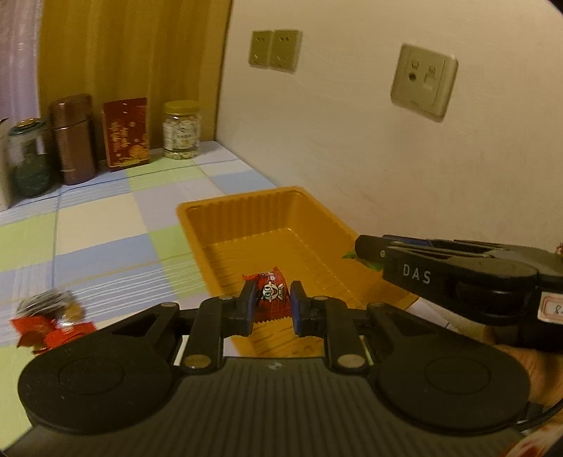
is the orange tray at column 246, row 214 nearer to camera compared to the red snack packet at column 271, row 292 nope
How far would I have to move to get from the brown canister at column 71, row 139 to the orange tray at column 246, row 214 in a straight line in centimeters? 42.8
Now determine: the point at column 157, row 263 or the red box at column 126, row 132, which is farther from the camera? red box at column 126, row 132
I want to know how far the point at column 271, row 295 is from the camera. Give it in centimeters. 14.6
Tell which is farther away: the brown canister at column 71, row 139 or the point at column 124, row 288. brown canister at column 71, row 139
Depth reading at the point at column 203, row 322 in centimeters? 8.1
